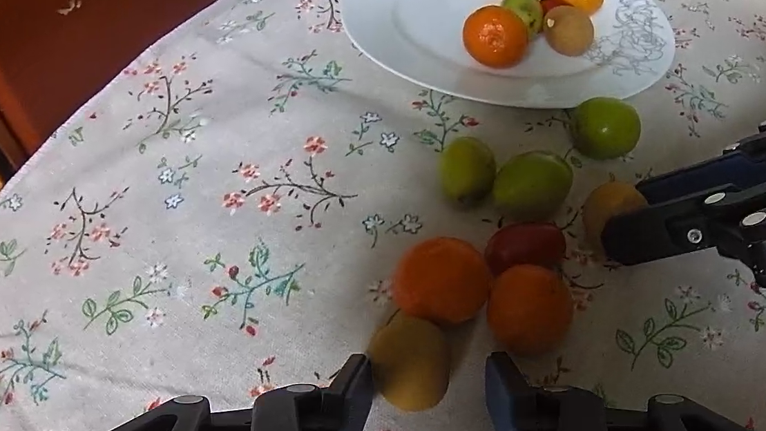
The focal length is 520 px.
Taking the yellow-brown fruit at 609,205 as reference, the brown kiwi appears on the left side in the photo.
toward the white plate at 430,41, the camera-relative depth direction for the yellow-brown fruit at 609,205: farther
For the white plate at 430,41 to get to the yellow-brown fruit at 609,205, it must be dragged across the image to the right.
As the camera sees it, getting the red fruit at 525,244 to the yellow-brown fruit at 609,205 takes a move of 3 centimeters right, 1 centimeter up and 0 centimeters forward.
